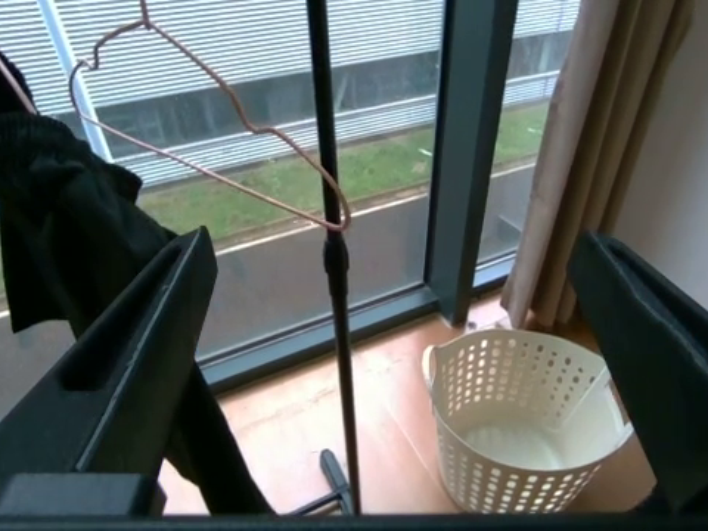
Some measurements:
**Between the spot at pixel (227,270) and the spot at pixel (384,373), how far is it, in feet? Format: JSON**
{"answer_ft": 1.9}

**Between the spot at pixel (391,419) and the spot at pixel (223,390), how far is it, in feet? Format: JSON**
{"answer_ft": 1.7}

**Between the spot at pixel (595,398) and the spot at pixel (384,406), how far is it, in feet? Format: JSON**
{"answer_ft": 1.9}

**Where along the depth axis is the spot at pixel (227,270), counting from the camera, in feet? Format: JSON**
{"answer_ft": 4.5}

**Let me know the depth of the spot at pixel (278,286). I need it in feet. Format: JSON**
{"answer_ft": 4.9}

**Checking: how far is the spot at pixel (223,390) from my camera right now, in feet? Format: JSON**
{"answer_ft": 4.8}

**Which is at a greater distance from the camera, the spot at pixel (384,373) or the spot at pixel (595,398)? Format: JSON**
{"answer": "spot at pixel (384,373)"}

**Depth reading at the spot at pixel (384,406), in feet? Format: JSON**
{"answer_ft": 4.5}

